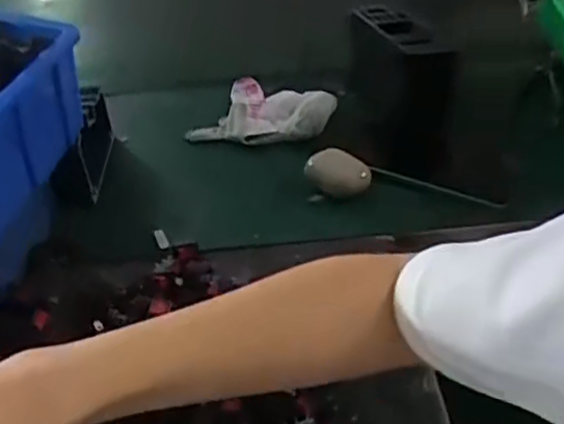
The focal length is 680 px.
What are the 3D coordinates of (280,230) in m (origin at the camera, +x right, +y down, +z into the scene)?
(-0.001, 0.015, 0.558)

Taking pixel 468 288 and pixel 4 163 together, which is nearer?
pixel 468 288

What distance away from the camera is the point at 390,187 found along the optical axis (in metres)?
0.581

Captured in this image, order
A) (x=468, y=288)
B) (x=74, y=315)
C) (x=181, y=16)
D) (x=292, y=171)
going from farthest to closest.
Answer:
1. (x=181, y=16)
2. (x=292, y=171)
3. (x=74, y=315)
4. (x=468, y=288)

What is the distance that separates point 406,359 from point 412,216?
7.83 inches

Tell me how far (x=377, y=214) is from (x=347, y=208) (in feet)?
0.091

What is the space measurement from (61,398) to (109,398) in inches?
0.77

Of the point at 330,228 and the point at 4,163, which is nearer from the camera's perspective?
the point at 4,163

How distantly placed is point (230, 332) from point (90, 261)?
0.264 metres

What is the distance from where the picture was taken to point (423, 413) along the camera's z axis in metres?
0.418

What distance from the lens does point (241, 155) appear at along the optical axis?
0.640m

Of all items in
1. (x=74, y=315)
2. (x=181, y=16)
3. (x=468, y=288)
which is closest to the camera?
(x=468, y=288)

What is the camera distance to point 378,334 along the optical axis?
1.169 ft

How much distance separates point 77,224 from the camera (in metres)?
0.569

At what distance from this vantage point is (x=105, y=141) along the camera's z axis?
2.169 feet

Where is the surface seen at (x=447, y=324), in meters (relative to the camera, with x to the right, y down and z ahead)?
(0.080, 0.054, 0.329)

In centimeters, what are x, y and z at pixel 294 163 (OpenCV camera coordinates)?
(1.1, -4.4, 62.0)

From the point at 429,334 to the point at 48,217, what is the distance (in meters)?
0.342

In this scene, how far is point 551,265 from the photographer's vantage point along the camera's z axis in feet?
0.931

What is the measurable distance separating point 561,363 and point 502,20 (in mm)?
636

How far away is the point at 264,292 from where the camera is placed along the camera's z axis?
0.338 meters

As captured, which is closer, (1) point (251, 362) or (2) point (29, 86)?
(1) point (251, 362)

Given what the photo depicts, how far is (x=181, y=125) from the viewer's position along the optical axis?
683mm
